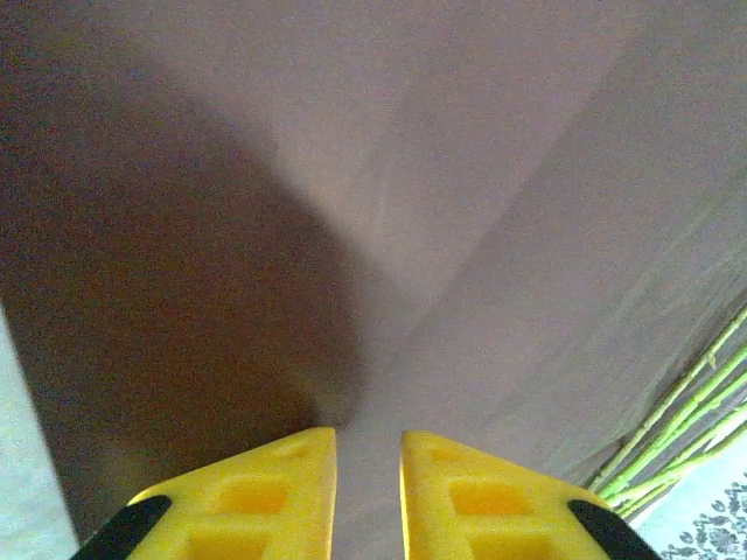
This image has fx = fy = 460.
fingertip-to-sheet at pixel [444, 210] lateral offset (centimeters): right: 1.3
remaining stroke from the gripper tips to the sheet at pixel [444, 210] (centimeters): 0.9
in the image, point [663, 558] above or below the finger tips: below
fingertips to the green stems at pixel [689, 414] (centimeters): 26.8
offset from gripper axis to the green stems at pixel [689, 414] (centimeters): right: 19.3; down: 11.9
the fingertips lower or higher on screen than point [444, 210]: lower
